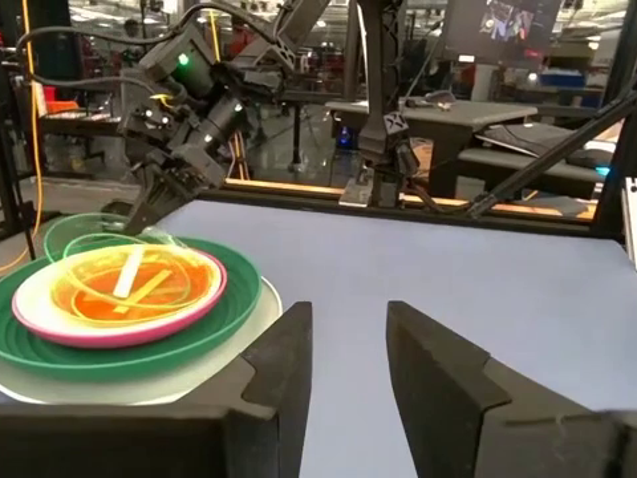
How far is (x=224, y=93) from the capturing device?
20.52 inches

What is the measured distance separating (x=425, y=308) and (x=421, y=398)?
41.8 centimetres

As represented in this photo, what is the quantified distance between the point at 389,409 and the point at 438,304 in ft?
0.611

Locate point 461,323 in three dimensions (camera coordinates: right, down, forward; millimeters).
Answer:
(152, 90, 460)

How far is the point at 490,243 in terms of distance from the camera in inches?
26.60

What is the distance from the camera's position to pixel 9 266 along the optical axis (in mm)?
2336

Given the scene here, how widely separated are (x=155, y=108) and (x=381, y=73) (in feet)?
1.186

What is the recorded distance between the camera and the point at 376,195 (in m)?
0.764

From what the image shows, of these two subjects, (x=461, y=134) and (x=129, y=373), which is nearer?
(x=129, y=373)

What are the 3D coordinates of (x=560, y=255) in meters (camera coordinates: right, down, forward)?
(0.361, 0.025, 0.647)

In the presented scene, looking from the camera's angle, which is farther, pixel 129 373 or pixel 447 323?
pixel 447 323

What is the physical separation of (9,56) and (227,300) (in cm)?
220.1

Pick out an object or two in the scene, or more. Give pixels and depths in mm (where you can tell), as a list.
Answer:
- orange translucent plate [90, 287]: 429 mm
- pale blue-white plate [198, 379]
- hot pink plate [47, 323]: 351 mm

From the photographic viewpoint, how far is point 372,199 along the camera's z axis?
77.5 cm

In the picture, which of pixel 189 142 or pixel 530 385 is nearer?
pixel 530 385

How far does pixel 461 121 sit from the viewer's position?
107.3 cm

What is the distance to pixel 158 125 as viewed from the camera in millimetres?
471

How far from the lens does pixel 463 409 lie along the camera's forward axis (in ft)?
0.212
